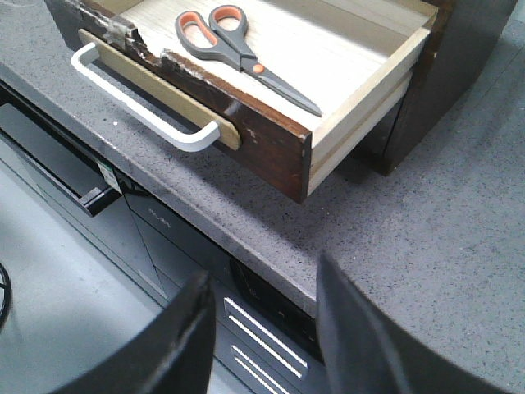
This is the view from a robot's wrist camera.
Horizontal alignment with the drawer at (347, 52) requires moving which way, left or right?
Right, as far as I can tell.
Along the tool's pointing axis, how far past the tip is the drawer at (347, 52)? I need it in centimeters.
It's 32.5 centimeters.
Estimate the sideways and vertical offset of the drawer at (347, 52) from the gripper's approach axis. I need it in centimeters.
Go 8.1 centimeters to the right and 5.5 centimeters up.
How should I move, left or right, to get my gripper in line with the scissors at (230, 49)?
My answer: left.
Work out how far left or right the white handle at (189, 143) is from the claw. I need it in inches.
Approximately 2.3 inches to the left.
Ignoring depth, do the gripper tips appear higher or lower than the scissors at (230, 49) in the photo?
The gripper tips are lower in the photo.
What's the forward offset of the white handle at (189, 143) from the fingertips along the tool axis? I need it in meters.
Approx. 0.195 meters.
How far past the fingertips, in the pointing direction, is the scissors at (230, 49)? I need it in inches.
Approximately 12.6 inches.
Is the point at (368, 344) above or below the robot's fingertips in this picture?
The point at (368, 344) appears below the robot's fingertips in the picture.
